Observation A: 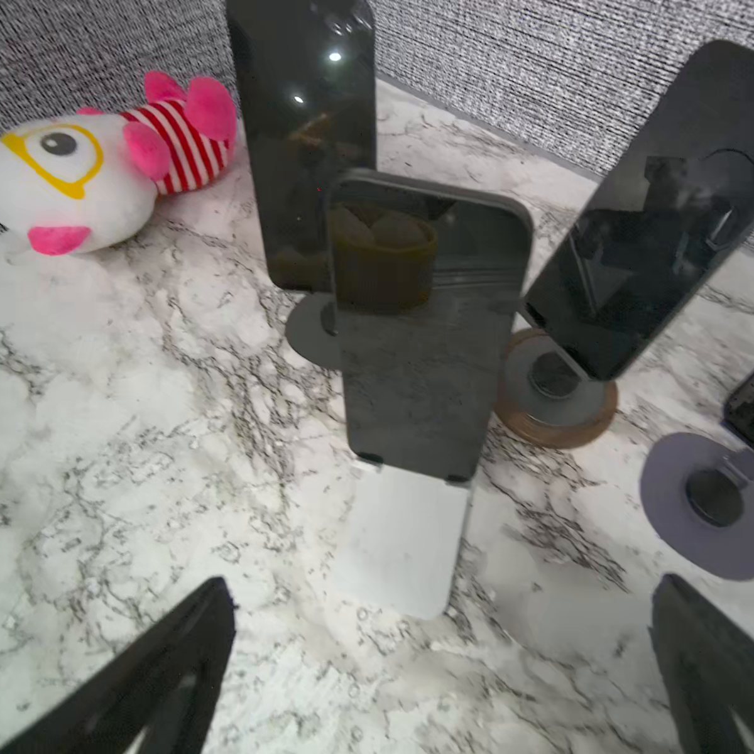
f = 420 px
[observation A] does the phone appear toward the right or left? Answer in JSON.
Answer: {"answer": "right"}
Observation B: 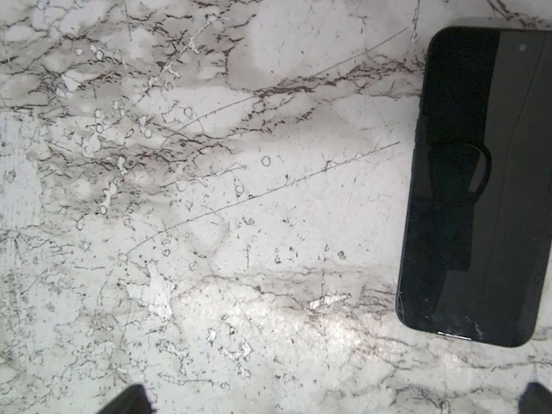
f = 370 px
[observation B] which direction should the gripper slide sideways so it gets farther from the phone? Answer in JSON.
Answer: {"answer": "left"}
